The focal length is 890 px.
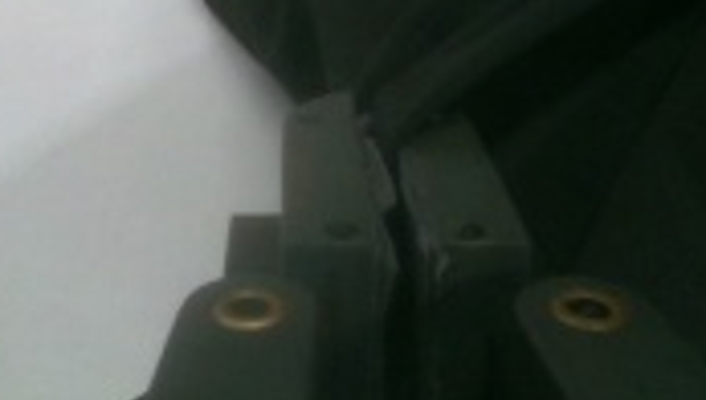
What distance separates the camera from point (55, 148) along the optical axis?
17.0 centimetres

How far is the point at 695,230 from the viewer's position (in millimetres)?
169

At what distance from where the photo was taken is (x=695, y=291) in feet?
0.54

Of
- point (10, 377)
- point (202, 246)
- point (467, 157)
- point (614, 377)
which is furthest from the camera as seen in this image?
point (202, 246)

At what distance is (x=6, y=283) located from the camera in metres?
0.15

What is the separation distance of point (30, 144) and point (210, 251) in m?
0.04

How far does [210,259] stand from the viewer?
169 mm

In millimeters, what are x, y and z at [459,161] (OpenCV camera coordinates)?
(11, -4, 97)

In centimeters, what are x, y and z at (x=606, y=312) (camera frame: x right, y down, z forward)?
(2.1, 0.9, 7.6)

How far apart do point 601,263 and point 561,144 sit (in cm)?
2.2

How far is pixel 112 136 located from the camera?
175 mm

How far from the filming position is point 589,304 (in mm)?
77

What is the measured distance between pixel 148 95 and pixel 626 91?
95mm

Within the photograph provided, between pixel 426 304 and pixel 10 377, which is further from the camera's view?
pixel 10 377

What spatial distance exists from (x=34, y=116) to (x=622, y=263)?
114 mm

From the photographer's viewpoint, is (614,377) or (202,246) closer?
(614,377)

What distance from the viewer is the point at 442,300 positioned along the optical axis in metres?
0.08
